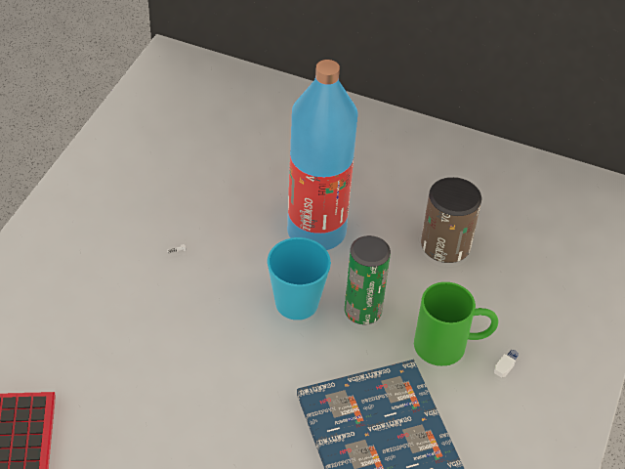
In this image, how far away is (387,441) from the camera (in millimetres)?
1464

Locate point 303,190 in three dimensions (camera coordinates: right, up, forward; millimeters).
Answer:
(-13, 61, 1599)

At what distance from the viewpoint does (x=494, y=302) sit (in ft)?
5.370

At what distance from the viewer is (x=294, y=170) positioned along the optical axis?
62.56 inches

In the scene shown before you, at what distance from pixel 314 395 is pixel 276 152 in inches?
18.18

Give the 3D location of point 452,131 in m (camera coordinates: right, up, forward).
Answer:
(0.225, 0.166, 1.865)

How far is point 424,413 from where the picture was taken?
1.493 meters

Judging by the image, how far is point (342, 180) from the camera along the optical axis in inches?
62.54

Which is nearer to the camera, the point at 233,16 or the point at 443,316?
the point at 443,316

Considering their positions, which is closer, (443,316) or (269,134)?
(443,316)

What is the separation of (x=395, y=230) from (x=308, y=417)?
36.1 cm

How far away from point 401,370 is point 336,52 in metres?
0.583

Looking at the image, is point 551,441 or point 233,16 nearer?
point 551,441

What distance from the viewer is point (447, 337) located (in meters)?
1.512

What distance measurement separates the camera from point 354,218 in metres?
1.731

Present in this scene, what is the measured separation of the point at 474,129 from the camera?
6.134ft

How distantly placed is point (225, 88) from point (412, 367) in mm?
623

